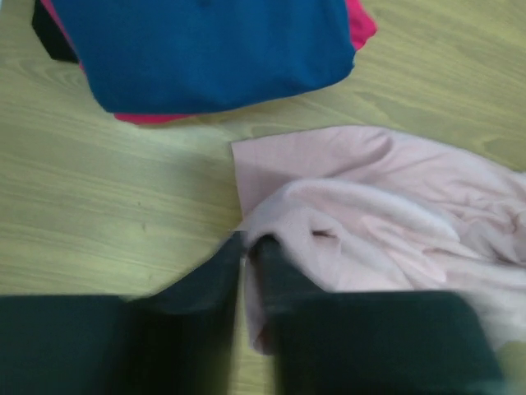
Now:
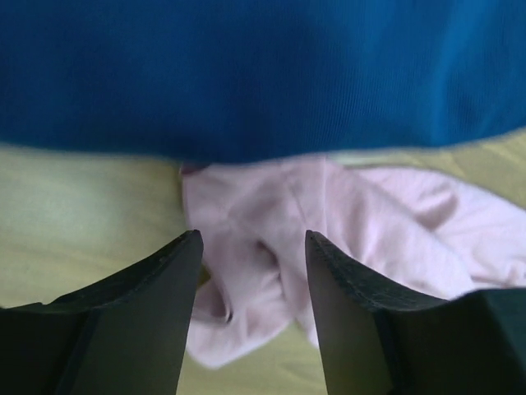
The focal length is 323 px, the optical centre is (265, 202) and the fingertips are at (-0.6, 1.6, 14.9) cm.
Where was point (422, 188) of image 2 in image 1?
[365, 136]
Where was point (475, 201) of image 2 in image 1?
[406, 140]
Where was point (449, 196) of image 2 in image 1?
[386, 138]
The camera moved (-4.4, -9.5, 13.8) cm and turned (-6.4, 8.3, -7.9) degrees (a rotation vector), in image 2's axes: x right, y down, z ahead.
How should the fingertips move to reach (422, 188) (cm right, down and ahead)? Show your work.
Match in image 1: (365, 136)
Lens distortion: small
Without the rotation = (365, 136) rotated by (6.4, -8.3, 7.9) degrees = (328, 112)
Parallax in x = 328 - 422 = -94 px
Pixels from centre = 328 - 265 = 63 px
Depth = (focal length · move right - pixels from centre · move ahead) / parallax = (323 · (-4.4) - 63 · 13.8) / (-94) = (-1421.2 - 869.4) / (-94) = -2290.6 / (-94) = 24.4 cm
Right of the camera = (x - centre x) · depth / focal length = (422 - 265) · 24.4 / 323 = 11.9 cm
Down from the camera = (y - centre y) · depth / focal length = (188 - 202) · 24.4 / 323 = -1.1 cm
Offset = (right, down, depth) - fingertips = (11.9, -1.1, 24.4) - (-0.6, 1.6, 14.9) = (12.5, -2.7, 9.5) cm
If I closed now, would that point be between the fingertips? no
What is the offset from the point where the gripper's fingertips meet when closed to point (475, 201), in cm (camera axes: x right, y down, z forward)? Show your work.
Match in image 1: (406, 140)
Lens distortion: small
Without the rotation = (406, 140) rotated by (6.4, -8.3, 7.9) degrees = (365, 123)
Parallax in x = 365 - 475 = -110 px
Pixels from centre = 365 - 265 = 100 px
Depth = (focal length · move right - pixels from centre · move ahead) / parallax = (323 · (-4.4) - 100 · 13.8) / (-110) = (-1421.2 - 1380) / (-110) = -2801.2 / (-110) = 25.5 cm
Right of the camera ≈ 16.8 cm
Down from the camera ≈ -0.1 cm
Offset = (right, down, depth) - fingertips = (16.8, -0.1, 25.5) - (-0.6, 1.6, 14.9) = (17.4, -1.7, 10.6) cm
If I closed now, would that point be between the fingertips? no
